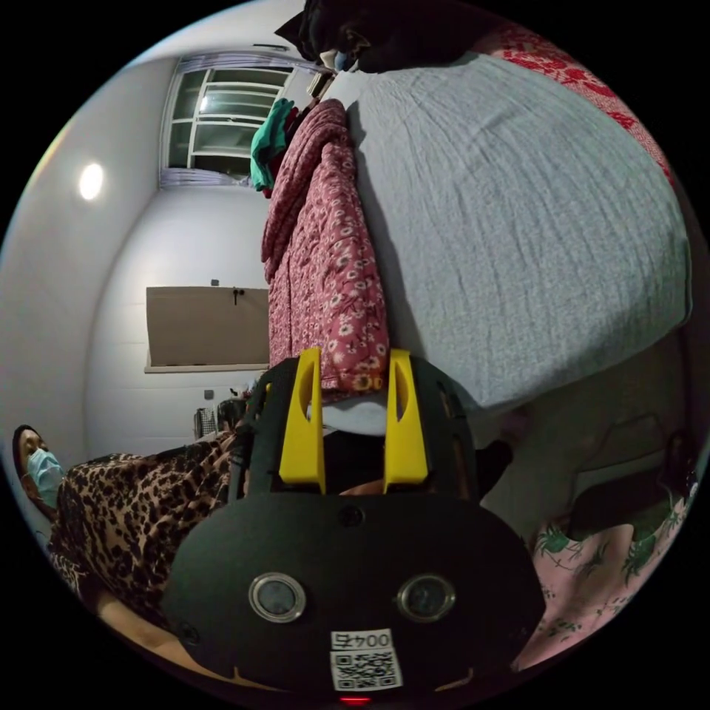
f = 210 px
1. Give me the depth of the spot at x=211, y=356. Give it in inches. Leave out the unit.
73.5
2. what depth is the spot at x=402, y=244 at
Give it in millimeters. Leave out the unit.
147
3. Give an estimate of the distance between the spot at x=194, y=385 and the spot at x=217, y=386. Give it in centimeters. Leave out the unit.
25.4
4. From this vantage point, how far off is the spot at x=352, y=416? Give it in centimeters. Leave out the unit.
23.1
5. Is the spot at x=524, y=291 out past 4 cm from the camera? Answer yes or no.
Yes
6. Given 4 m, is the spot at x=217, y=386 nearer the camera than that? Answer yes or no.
Yes
